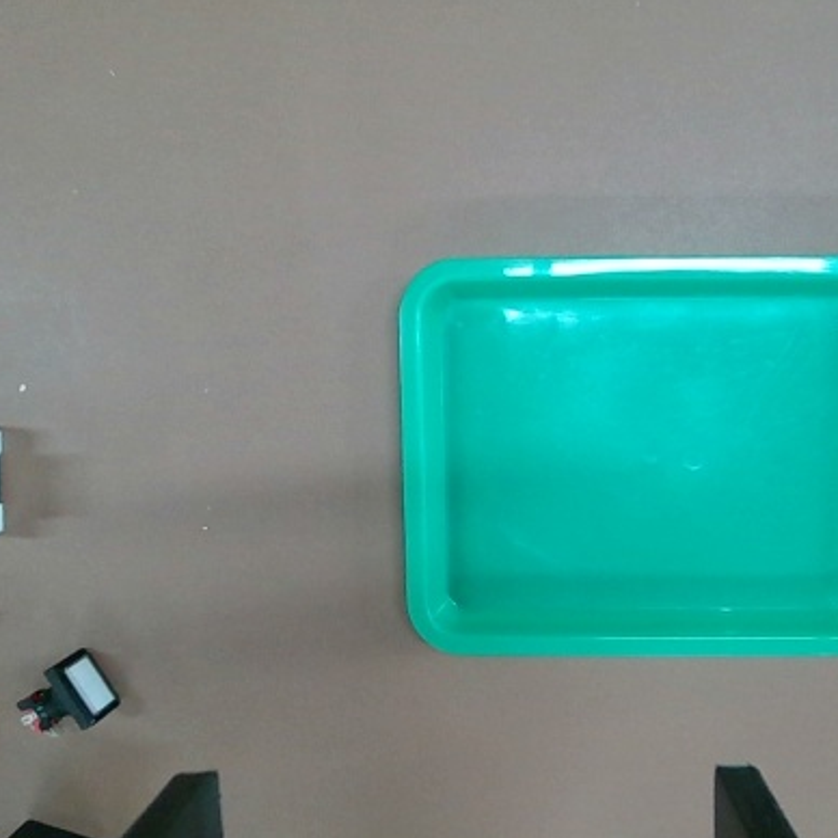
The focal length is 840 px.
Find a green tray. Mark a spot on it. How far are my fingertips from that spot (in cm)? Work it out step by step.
Where the fingertips would meet: at (468, 782), depth ≈ 16.4 cm
Green tray: at (659, 448), depth ≈ 56.8 cm
Ahead = object depth - fingertip depth = 56.8 - 16.4 = 40.4 cm
Right of the fingertips ≈ 10.3 cm
Down from the fingertips ≈ -8.0 cm
Total distance = sqrt(ahead^2 + right^2 + down^2) = sqrt(40.4^2 + 10.3^2 + (-8.0)^2) = 42.5 cm
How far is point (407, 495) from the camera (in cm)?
56.1
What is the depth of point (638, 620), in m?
0.577
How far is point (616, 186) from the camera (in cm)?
54.2
